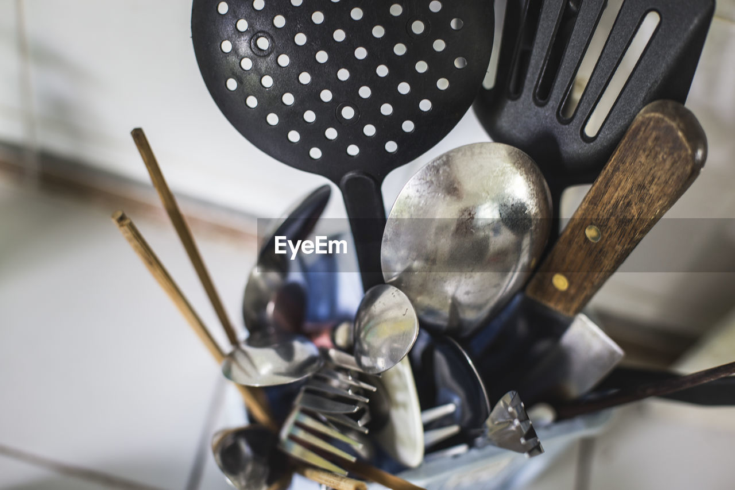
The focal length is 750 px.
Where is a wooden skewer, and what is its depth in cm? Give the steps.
Pixel: (181, 230)
Opposite edges: (134, 130), (234, 344)
Span in pixels = √((234 − 134)² + (344 − 130)²) = 236 px
Physical span ≈ 10.1 cm
Distance from the camera = focal length × physical span / span in pixels = 750 × 10.1 / 236 = 32.1 cm
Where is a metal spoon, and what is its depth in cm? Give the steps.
Pixel: (276, 309)
Opposite edges: (262, 385), (309, 194)
Span in pixels = √((309 − 262)² + (385 − 194)²) = 197 px
Physical span ≈ 9.0 cm
Distance from the camera = focal length × physical span / span in pixels = 750 × 9.0 / 197 = 34.3 cm
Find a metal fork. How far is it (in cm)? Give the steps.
Pixel: (325, 418)
Opposite edges: (303, 460), (349, 373)
Span in pixels = √((349 − 303)² + (460 − 373)²) = 98 px
Physical span ≈ 4.2 cm
Distance from the camera = focal length × physical span / span in pixels = 750 × 4.2 / 98 = 32.1 cm
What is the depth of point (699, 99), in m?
0.35
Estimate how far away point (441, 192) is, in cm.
29.7
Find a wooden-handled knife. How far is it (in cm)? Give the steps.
Pixel: (588, 259)
Opposite edges: (495, 398), (685, 110)
Span in pixels = √((685 − 495)² + (398 − 110)²) = 345 px
Physical span ≈ 14.8 cm
Distance from the camera = focal length × physical span / span in pixels = 750 × 14.8 / 345 = 32.2 cm
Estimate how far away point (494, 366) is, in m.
0.36
